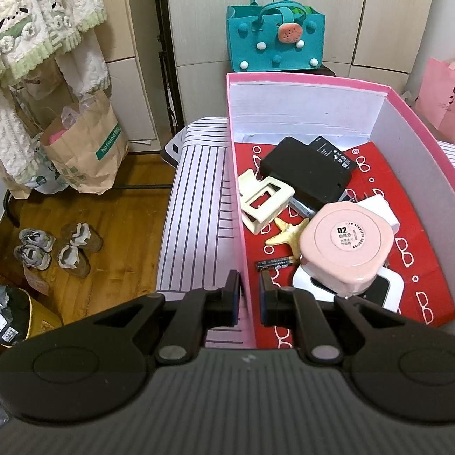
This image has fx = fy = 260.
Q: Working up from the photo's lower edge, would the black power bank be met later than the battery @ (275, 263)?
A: yes
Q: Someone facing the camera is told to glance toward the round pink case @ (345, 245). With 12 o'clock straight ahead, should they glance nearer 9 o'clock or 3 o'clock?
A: 9 o'clock
